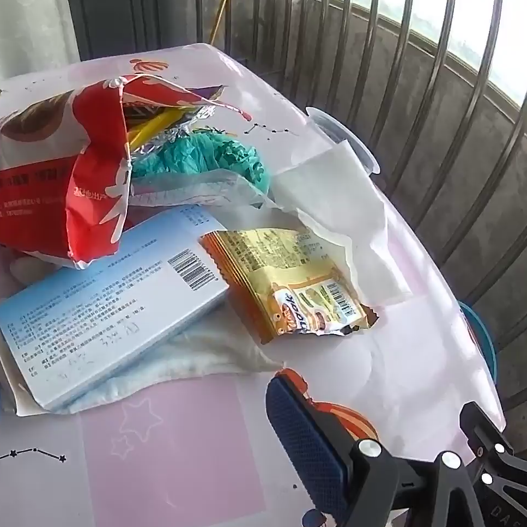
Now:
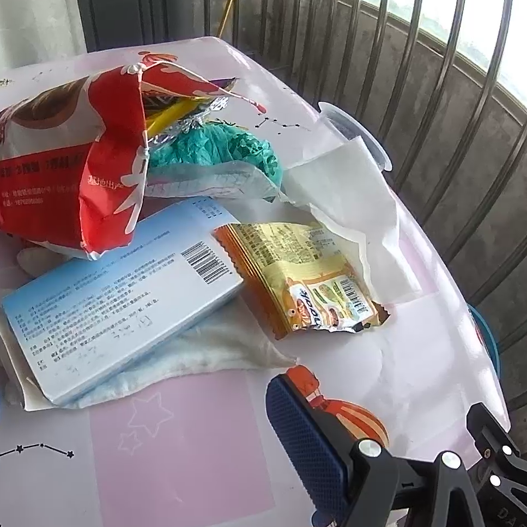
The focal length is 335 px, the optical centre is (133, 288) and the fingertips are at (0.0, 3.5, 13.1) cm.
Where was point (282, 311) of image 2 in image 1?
[267, 315]
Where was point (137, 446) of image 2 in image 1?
[128, 450]
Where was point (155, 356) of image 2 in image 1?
[143, 362]
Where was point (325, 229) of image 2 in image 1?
[312, 233]
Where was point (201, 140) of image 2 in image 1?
[188, 148]
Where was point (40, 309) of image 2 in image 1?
[31, 317]
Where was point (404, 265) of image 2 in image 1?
[393, 268]
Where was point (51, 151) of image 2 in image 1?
[39, 164]
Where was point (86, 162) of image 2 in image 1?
[72, 174]
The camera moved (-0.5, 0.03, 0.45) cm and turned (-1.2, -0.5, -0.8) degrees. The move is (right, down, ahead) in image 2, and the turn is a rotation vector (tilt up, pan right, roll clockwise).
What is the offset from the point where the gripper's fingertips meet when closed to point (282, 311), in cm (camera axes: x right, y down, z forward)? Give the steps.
Same point in image 1: (267, 315)
Lens distortion: too large to triangulate
Estimated depth: about 16.4 cm
Right of the camera: about 7.9 cm
Down from the camera: about 1.2 cm
Offset = (right, down, depth) - fingertips = (7.9, 1.2, 16.4) - (0.0, 3.5, 13.1) = (7.9, -2.3, 3.3) cm
Is that point where the fingertips would close? no
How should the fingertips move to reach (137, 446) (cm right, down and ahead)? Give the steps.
Same point in image 1: (128, 450)
Lens distortion: too large to triangulate
Estimated depth: about 17.3 cm
Right of the camera: about 0.2 cm
Down from the camera: about 8.8 cm
Offset = (right, down, depth) - fingertips = (0.2, 8.8, 17.3) - (0.0, 3.5, 13.1) = (0.2, 5.3, 4.2) cm
Is that point where the fingertips would close? no
